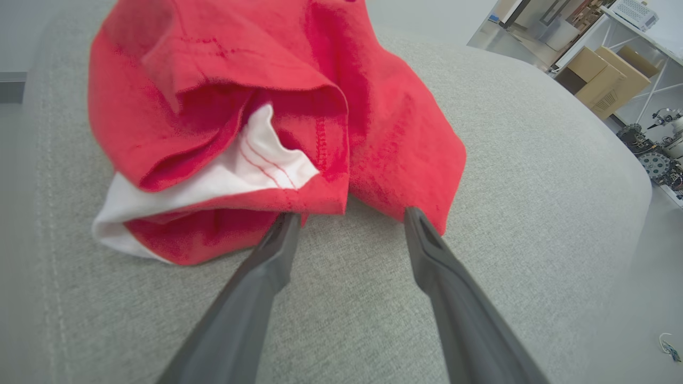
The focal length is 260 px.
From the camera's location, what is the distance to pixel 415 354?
0.133 m

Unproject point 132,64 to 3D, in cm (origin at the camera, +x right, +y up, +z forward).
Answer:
(-7.5, 4.6, 9.2)

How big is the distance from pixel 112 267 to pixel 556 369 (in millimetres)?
264

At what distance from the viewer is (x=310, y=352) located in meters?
0.118

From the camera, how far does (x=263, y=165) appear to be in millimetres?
90

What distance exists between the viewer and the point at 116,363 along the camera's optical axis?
0.103 metres

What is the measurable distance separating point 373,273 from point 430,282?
2.80 inches

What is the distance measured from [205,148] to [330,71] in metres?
0.068

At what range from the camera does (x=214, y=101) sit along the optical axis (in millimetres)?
86

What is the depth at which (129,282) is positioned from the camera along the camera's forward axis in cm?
11.7

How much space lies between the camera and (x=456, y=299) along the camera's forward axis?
0.224 feet

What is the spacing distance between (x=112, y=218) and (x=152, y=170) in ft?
0.105

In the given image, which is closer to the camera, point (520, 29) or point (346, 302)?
point (346, 302)

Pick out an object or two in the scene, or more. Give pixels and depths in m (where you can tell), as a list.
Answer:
- red garment [277,107]
- grey seat [560,240]: 0.241 m

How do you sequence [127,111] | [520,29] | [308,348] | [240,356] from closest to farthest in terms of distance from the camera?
[240,356] → [127,111] → [308,348] → [520,29]

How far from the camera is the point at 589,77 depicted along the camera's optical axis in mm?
1637

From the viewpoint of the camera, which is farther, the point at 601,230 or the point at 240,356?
the point at 601,230

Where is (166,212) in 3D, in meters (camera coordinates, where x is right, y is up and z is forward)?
(-0.061, -0.007, 0.091)
